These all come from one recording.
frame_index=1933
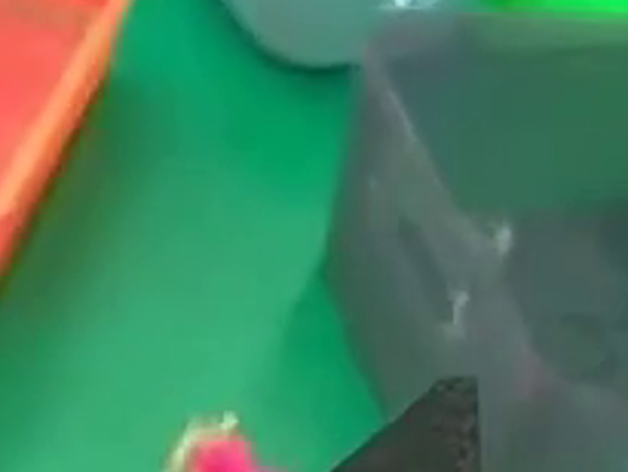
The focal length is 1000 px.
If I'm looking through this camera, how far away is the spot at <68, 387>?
The spot at <68, 387> has a depth from the camera of 266 mm.
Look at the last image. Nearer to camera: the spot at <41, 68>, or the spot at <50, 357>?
Of the two, the spot at <41, 68> and the spot at <50, 357>, the one nearest the camera is the spot at <50, 357>.
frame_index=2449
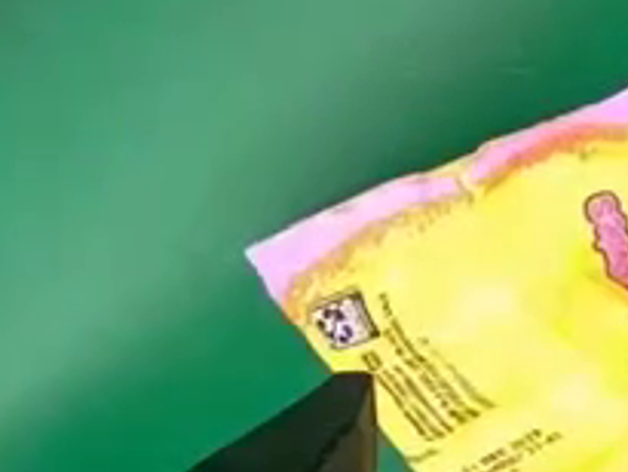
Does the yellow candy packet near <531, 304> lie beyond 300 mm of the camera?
Nope.
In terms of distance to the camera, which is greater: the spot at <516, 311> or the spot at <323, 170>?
Between the spot at <516, 311> and the spot at <323, 170>, the object deeper in the scene is the spot at <323, 170>.
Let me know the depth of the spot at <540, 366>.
In camera coordinates, the spot at <540, 366> has a depth of 160 mm.
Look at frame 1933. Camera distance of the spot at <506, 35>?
The z-distance from the camera to the spot at <506, 35> is 289 mm.
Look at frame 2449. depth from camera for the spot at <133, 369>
The distance from the camera to the spot at <133, 369> is 205 mm.
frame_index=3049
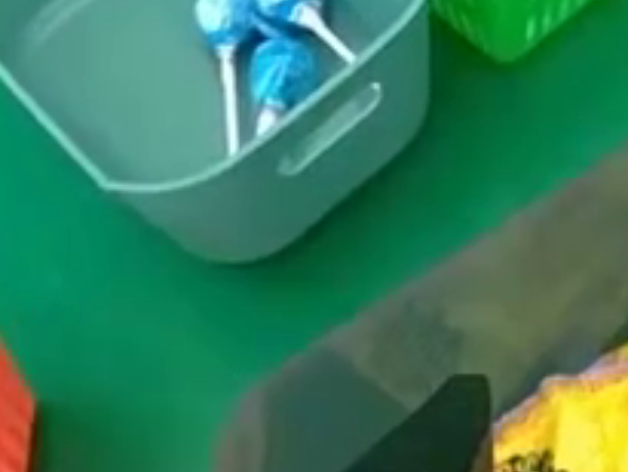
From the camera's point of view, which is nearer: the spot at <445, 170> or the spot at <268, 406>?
Looking at the spot at <445, 170> and the spot at <268, 406>, what sits nearer the lens is the spot at <268, 406>.
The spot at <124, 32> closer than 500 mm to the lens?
Yep.
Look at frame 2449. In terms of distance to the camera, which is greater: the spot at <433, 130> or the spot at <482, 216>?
Measured from the camera, the farther of the spot at <433, 130> and the spot at <482, 216> is the spot at <433, 130>.
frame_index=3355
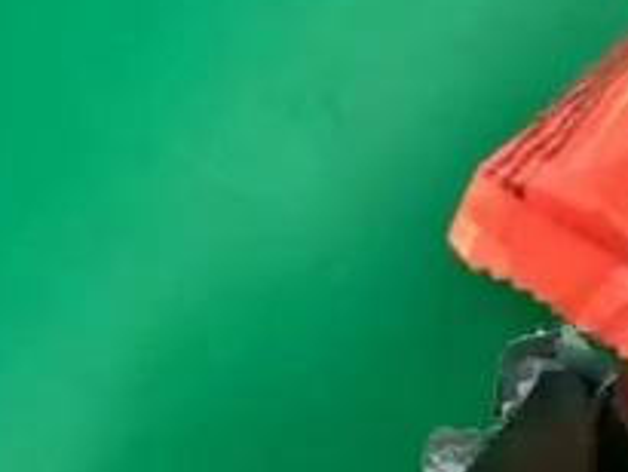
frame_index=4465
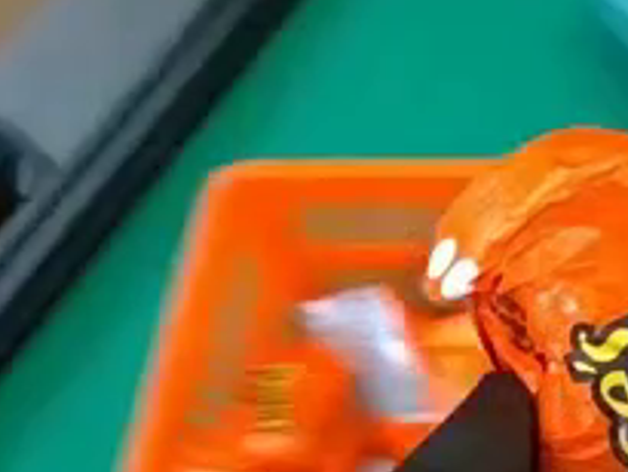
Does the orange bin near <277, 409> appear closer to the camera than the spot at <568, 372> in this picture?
Nope.
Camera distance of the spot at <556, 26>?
From the look of it, the spot at <556, 26> is 324 mm from the camera.
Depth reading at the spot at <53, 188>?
Measured from the camera, the spot at <53, 188> is 326 mm away.
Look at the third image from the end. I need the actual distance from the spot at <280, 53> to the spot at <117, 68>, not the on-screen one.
The distance of the spot at <280, 53> from the spot at <117, 68> is about 64 mm.
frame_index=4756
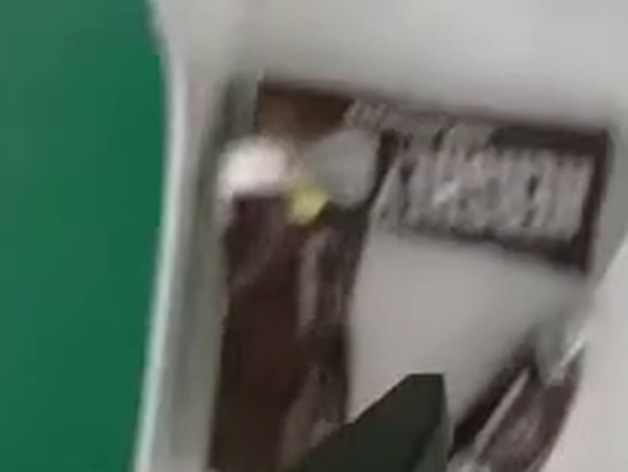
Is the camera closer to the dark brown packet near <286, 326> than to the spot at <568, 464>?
Yep.
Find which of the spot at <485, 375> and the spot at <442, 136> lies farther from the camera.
Comparing the spot at <485, 375> with the spot at <442, 136>, the object at greater depth is the spot at <485, 375>.
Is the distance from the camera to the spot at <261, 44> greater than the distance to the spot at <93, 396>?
Nope.
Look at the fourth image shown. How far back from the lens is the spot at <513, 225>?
The spot at <513, 225> lies at roughly 122 mm from the camera.
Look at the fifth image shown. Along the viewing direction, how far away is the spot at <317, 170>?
The spot at <317, 170> appears at a camera distance of 245 mm.
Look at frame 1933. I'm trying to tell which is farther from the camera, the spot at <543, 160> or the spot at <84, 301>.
Measured from the camera, the farther of the spot at <543, 160> and the spot at <84, 301> is the spot at <543, 160>.
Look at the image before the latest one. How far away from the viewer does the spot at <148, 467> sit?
In camera coordinates, the spot at <148, 467> has a depth of 216 mm.
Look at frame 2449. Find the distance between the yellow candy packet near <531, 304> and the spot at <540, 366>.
The 3D distance between the yellow candy packet near <531, 304> and the spot at <540, 366> comes to 12 mm.
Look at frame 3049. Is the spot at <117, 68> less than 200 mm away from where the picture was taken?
Nope.
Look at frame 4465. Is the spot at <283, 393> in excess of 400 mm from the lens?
Nope.
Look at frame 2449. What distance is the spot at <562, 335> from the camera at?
The range from the camera to the spot at <562, 335> is 157 mm.
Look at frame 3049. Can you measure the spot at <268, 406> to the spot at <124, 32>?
The spot at <268, 406> and the spot at <124, 32> sit about 197 mm from each other.
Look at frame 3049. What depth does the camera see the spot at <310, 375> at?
The spot at <310, 375> appears at a camera distance of 181 mm.
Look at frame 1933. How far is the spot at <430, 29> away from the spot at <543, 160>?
As the crow flies, the spot at <430, 29> to the spot at <543, 160> is 81 mm.
